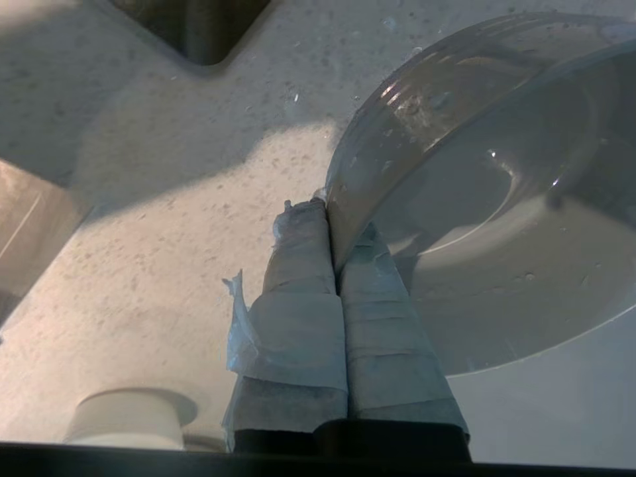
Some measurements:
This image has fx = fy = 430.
Could you estimate how far the spot at x=148, y=130 is from the camera?
1: 36.2cm
2: 21.7cm
Answer:
2
The spot at x=199, y=285 or the spot at x=361, y=56, which one's closer?
1: the spot at x=361, y=56
2: the spot at x=199, y=285
Answer:
1
Is the spot at x=201, y=138 farther from the camera than the spot at x=224, y=248?
1: No
2: Yes
Answer:
1
Let me know the depth of the spot at x=241, y=148.
1: 23.8cm
2: 16.3cm
3: 11.2cm
4: 34.6cm
Answer:
1
What's the camera depth reading for the spot at x=123, y=384?
1: 18.3cm
2: 68.3cm
3: 35.4cm
Answer:
3
Compute the norm of the vector from the spot at x=361, y=56 to the spot at x=241, y=148.
1: 16.9cm
2: 8.0cm
Answer:
2
How far is the spot at x=148, y=130 to the spot at x=123, y=384?
1: 24.0cm
2: 6.1cm
3: 15.2cm
4: 9.7cm
Answer:
1
